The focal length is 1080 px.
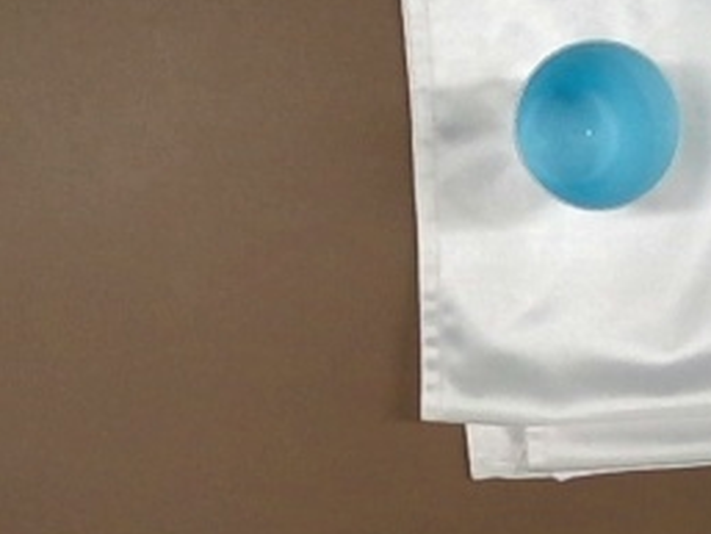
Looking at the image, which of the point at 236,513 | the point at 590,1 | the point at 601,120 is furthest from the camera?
the point at 236,513

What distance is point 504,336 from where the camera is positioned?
564 mm

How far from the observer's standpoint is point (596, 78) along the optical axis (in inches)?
18.47

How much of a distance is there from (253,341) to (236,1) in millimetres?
180

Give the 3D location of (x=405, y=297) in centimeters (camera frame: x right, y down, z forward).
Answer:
(2.8, 1.7, 57.6)

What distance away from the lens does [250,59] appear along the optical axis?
1.887 ft

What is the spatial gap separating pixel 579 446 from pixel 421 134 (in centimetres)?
18.7

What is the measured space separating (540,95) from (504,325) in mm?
139

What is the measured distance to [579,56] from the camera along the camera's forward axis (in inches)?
18.53

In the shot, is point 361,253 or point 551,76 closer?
point 551,76

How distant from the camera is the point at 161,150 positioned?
23.01 inches

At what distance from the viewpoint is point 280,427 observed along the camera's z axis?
1.935 ft

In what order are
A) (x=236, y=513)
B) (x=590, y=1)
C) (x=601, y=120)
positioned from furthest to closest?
(x=236, y=513) > (x=590, y=1) > (x=601, y=120)

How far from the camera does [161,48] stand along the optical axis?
22.83 inches

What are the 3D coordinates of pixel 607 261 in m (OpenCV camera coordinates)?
(0.133, -0.003, 0.557)

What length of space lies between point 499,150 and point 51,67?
0.241 meters

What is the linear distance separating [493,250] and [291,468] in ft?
0.536

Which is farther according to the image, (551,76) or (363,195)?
(363,195)

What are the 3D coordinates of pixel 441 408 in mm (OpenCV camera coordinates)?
(46, 75, 566)

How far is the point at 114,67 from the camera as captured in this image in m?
0.583

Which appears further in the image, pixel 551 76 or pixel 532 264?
pixel 532 264

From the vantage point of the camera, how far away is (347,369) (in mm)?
583

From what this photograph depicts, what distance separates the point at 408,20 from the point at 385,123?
54 millimetres
